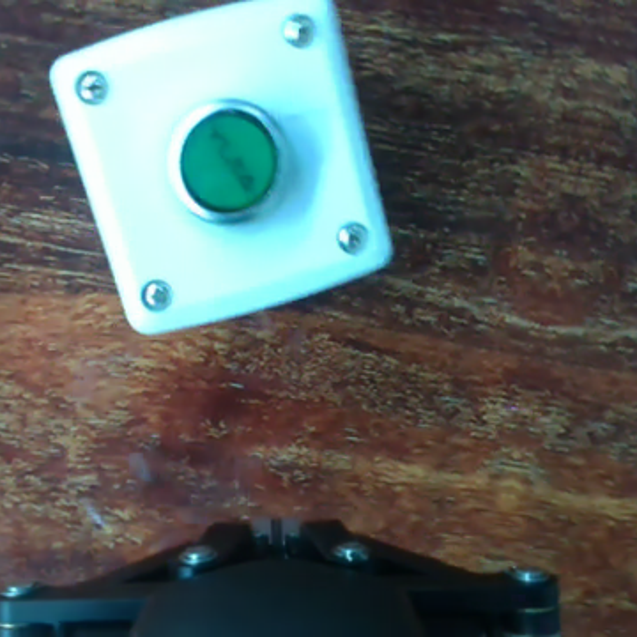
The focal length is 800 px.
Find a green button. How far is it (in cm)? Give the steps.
Position in the image: (227, 158)
Edges: (193, 198), (264, 127)
Apparent size = √((264 − 193)² + (198 − 127)²) = 100 px
Real size ≈ 2.3 cm
Distance from the camera = focal length × real size / apparent size = 800 × 2.3 / 100 = 18.4 cm
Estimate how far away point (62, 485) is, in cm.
27.8
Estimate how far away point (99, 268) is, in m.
0.269
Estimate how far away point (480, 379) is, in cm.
28.6
